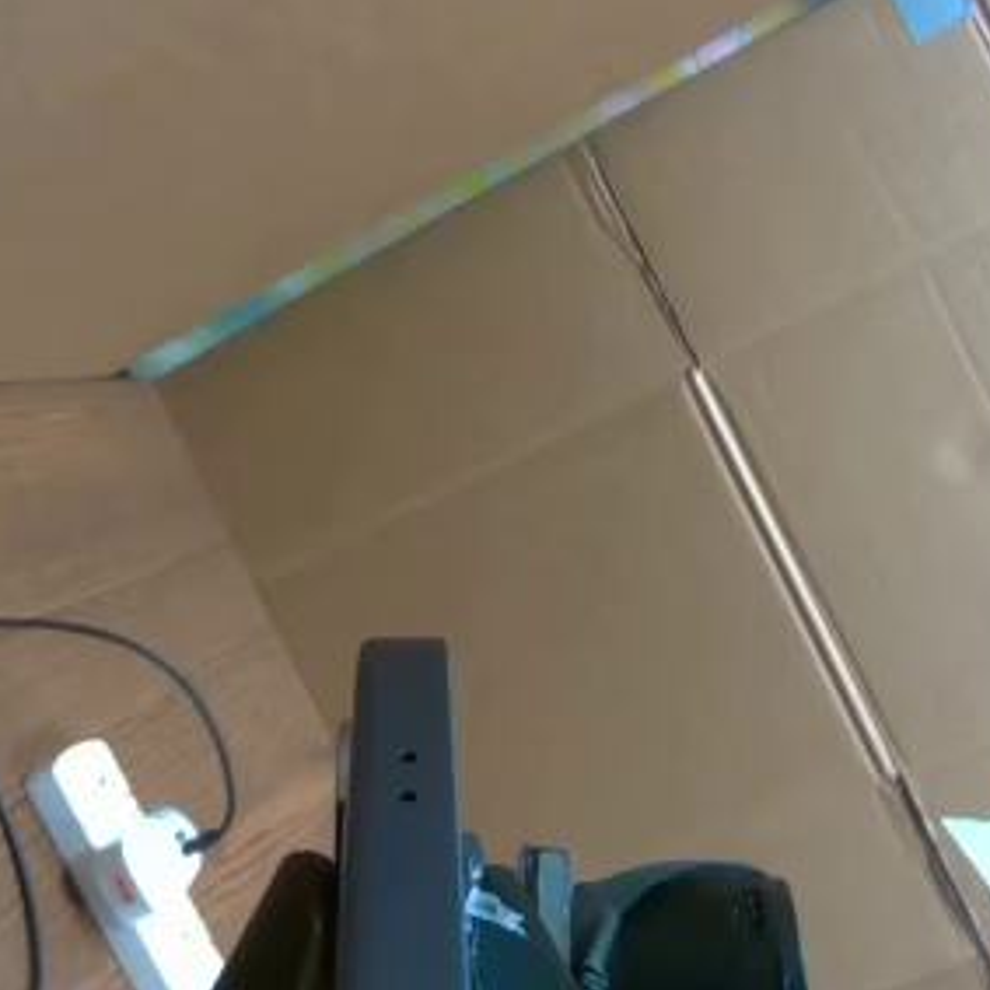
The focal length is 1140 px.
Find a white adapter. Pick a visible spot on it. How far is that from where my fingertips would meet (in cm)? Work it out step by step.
Where the fingertips would meet: at (408, 911), depth ≈ 9.5 cm
White adapter: at (131, 869), depth ≈ 65.2 cm
Ahead = object depth − fingertip depth = 65.2 − 9.5 = 55.7 cm
Right of the fingertips ≈ -16.5 cm
Down from the fingertips ≈ 17.3 cm
Distance = √(ahead² + right² + down²) = √(55.7² + (-16.5)² + 17.3²) = 60.6 cm
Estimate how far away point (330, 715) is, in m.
1.064
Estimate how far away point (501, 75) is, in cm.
73.6
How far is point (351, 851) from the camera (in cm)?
8.3
